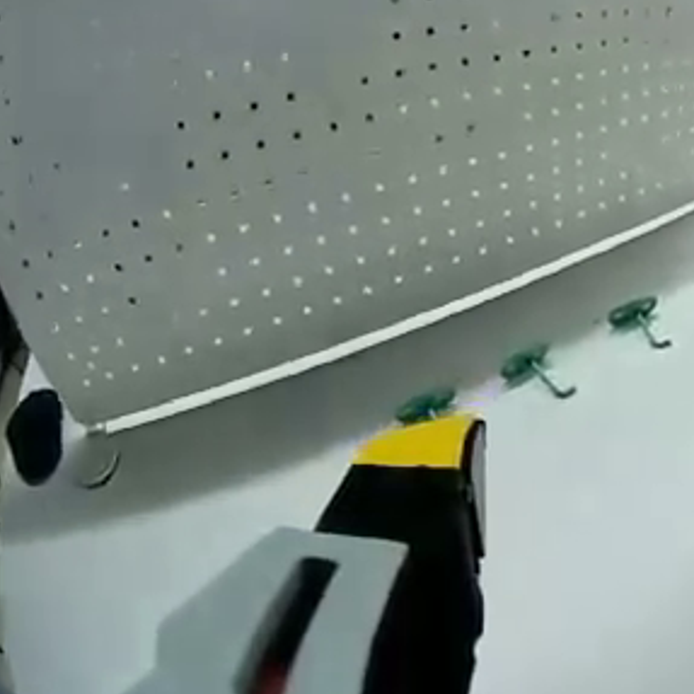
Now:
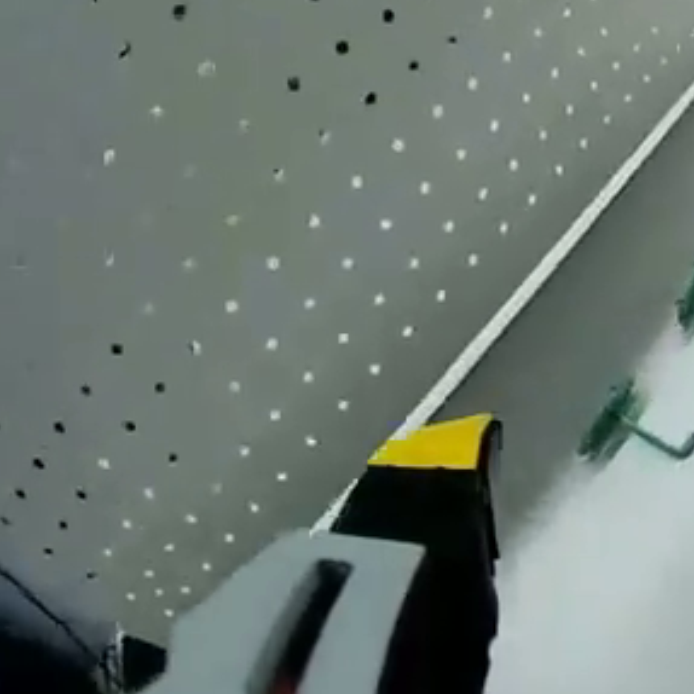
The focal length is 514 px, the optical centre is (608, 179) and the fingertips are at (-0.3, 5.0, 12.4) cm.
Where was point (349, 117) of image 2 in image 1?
[354, 158]
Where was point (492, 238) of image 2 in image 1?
[418, 271]
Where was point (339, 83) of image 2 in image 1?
[357, 136]
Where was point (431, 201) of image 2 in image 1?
[387, 230]
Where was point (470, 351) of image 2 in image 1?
[364, 339]
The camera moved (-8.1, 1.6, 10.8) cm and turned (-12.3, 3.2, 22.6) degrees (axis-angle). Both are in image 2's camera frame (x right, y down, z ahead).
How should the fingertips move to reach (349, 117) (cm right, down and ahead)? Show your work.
Match in image 1: (354, 158)
Lens distortion: too large to triangulate
Estimated depth ≈ 19.2 cm
Right of the camera ≈ -10.7 cm
Down from the camera ≈ -2.6 cm
From the fingertips = (right, down, depth) - fingertips = (-10.7, -2.6, 19.2) - (-0.3, 5.0, 12.4) = (-10.4, -7.6, 6.8) cm
Between the fingers? no
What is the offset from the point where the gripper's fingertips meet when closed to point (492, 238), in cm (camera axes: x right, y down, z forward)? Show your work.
Match in image 1: (418, 271)
Lens distortion: too large to triangulate
Estimated depth ≈ 26.8 cm
Right of the camera ≈ -6.2 cm
Down from the camera ≈ 3.1 cm
From the fingertips = (right, down, depth) - fingertips = (-6.2, 3.1, 26.8) - (-0.3, 5.0, 12.4) = (-5.9, -1.9, 14.4) cm
Between the fingers? no
